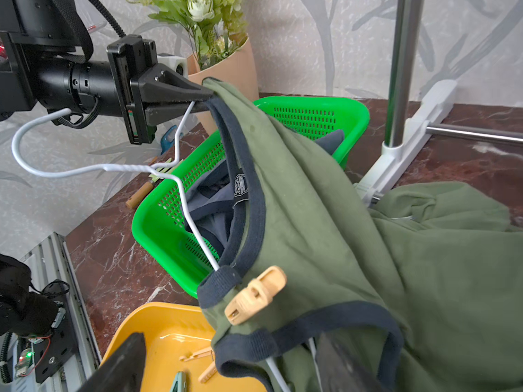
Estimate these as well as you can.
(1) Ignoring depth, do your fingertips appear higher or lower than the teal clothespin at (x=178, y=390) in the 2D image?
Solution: Higher
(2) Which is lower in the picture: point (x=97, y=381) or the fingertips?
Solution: Point (x=97, y=381)
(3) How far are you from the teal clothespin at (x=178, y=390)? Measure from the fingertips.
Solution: About 245 mm
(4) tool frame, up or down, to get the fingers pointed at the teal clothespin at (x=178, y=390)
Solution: Down
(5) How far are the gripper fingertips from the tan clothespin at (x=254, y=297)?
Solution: About 32 mm
